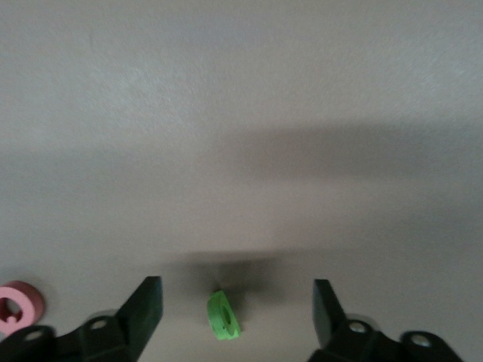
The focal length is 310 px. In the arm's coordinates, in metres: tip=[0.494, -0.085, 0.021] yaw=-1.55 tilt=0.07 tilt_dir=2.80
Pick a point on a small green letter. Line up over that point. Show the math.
Small green letter: at (223, 314)
Where the gripper would land: (241, 273)
Error right in the image ≈ -0.010 m
Error up in the image ≈ -0.021 m
Image right, in the arm's axes = (cos(yaw), sin(yaw)) = (cos(-1.55), sin(-1.55)) = (0.021, -1.000)
Image up, in the arm's axes = (-sin(yaw), cos(yaw)) = (1.000, 0.021)
Move = error right · image right + error up · image up = -0.010 · (0.021, -1.000) + (-0.021) · (1.000, 0.021) = (-0.021, 0.010) m
Target = tip + move = (0.494, -0.085) + (-0.021, 0.010) = (0.473, -0.075) m
Distance to move = √((-0.021)² + 0.010²) = 0.023 m
Lined up to begin with (within 0.02 m)? 0.023 ≥ 0.02, so no
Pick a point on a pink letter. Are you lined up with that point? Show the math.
Pink letter: at (17, 305)
Where the gripper would land: (241, 273)
Error right in the image ≈ -0.145 m
Error up in the image ≈ -0.020 m
Image right, in the arm's axes = (cos(yaw), sin(yaw)) = (cos(-1.55), sin(-1.55)) = (0.021, -1.000)
Image up, in the arm's axes = (-sin(yaw), cos(yaw)) = (1.000, 0.021)
Move = error right · image right + error up · image up = -0.145 · (0.021, -1.000) + (-0.020) · (1.000, 0.021) = (-0.023, 0.145) m
Target = tip + move = (0.494, -0.085) + (-0.023, 0.145) = (0.471, 0.060) m
Distance to move = √((-0.023)² + 0.145²) = 0.147 m
Lined up (within 0.02 m)? 0.147 ≥ 0.02, so no
